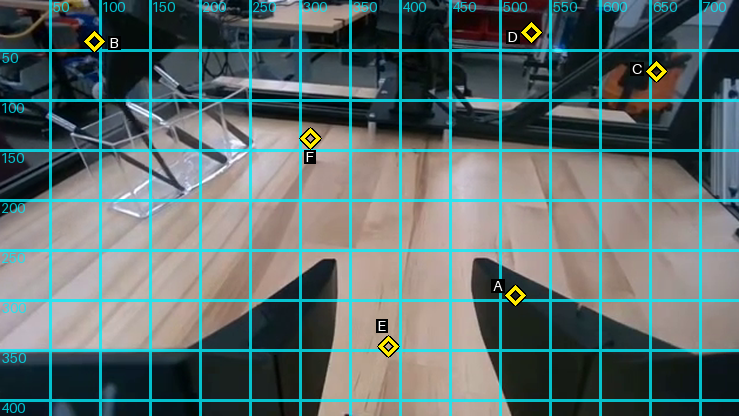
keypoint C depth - 246 centimetres.
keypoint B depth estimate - 265 centimetres.
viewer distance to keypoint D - 359 centimetres.
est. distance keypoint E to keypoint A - 19 centimetres.
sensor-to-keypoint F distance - 53 centimetres.
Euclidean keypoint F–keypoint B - 299 centimetres.
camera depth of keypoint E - 26 centimetres.
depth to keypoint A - 8 centimetres.
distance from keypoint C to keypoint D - 141 centimetres.
